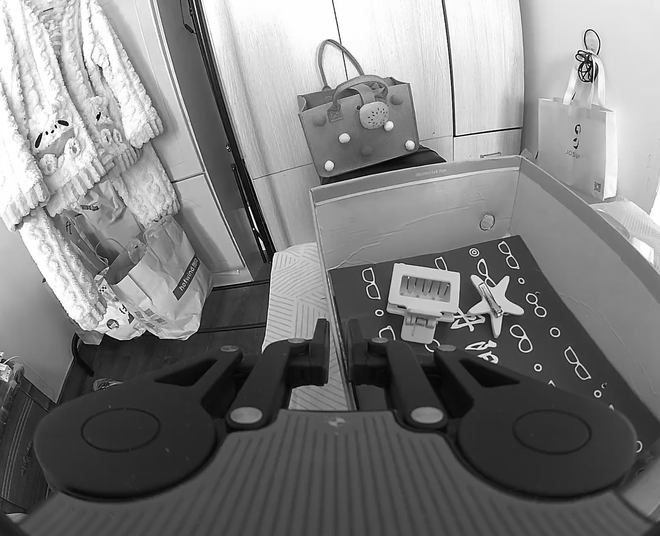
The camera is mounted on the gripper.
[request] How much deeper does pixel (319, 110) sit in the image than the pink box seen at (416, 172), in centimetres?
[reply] 42.4
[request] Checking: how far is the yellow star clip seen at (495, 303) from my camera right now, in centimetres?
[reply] 21.6
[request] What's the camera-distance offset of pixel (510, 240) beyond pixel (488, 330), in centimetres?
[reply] 6.4
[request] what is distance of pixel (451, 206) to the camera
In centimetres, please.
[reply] 26.8
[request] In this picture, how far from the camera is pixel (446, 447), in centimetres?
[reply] 4.9
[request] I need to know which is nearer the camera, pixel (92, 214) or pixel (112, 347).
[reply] pixel (92, 214)
